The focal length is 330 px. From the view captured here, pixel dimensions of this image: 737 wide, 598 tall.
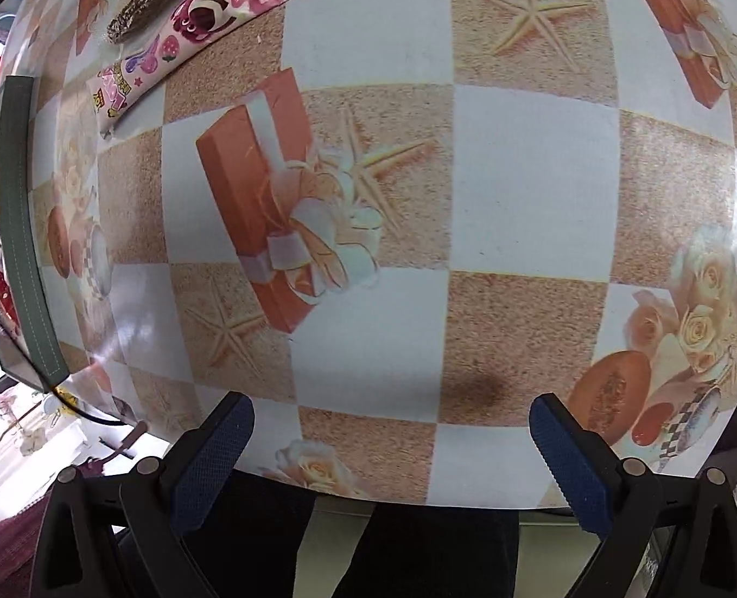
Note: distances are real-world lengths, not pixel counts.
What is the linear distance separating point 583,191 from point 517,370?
0.348 feet

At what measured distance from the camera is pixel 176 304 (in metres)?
0.217

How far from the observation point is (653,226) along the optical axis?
131mm

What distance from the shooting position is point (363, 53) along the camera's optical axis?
13.9cm

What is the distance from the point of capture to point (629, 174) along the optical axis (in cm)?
12.7

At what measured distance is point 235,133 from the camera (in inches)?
6.58

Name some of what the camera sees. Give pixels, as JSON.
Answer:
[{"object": "grey-rimmed box", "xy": [19, 232]}, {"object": "pink box", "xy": [198, 21]}]

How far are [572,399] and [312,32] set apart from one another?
0.264m

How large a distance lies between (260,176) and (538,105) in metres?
0.152

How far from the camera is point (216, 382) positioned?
0.757 feet

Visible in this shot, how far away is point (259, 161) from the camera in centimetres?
17.0

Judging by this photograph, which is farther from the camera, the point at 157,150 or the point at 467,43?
the point at 157,150

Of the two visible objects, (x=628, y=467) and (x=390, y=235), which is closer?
(x=628, y=467)

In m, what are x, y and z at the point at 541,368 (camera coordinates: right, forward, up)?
(0.100, 0.173, -0.041)

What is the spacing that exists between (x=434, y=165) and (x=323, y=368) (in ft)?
0.440

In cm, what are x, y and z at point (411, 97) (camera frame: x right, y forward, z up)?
(2.0, 14.3, 9.9)

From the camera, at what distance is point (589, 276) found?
15.1 cm

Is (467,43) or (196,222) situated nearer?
(467,43)
